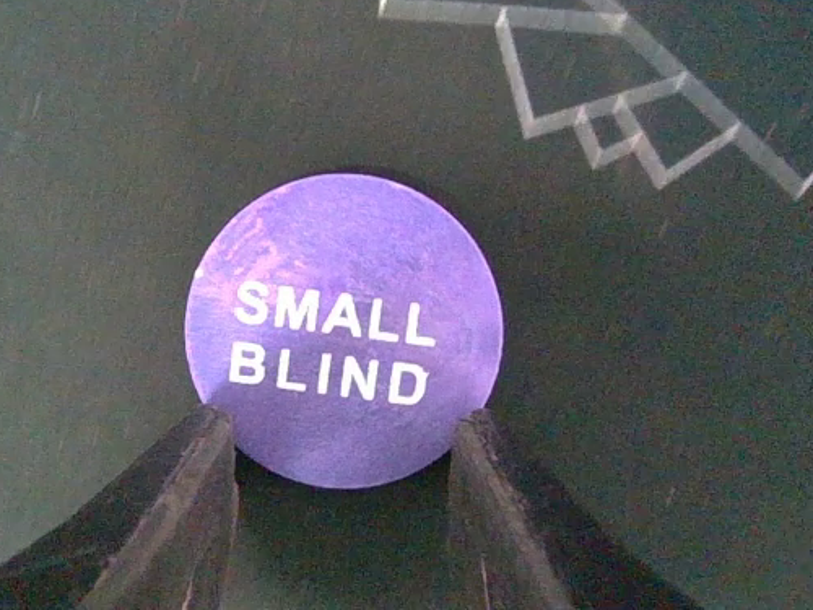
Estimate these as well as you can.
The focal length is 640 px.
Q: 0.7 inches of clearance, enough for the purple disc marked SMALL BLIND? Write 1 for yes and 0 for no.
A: 0
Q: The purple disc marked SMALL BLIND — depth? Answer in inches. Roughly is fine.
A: 4 inches
